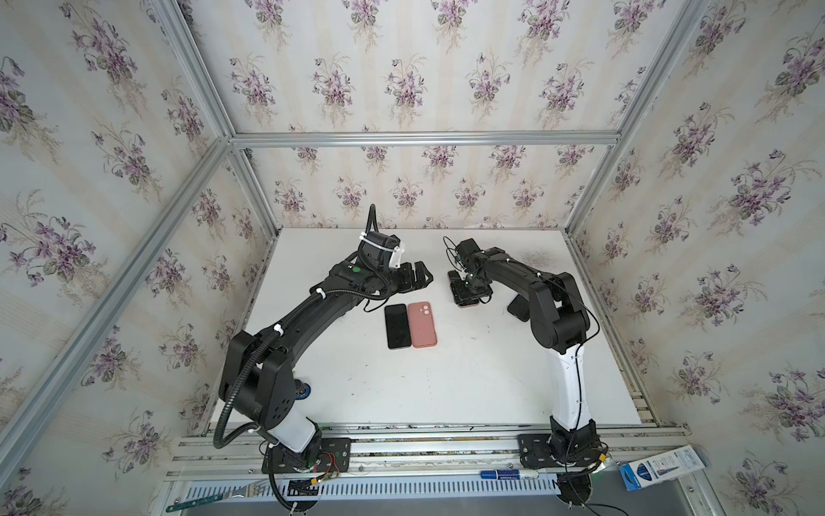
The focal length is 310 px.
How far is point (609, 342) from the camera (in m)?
0.96
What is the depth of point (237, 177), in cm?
103.3
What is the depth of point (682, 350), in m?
0.79
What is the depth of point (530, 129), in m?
1.01
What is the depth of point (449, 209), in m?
1.22
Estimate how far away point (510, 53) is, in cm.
85.3
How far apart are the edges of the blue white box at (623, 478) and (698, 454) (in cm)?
19.4
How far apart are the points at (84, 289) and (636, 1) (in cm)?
132.2
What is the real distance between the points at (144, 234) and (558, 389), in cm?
92.6
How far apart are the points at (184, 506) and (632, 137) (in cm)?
150.2
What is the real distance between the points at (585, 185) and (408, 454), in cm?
105.9
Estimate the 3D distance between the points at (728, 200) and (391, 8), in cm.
90.7
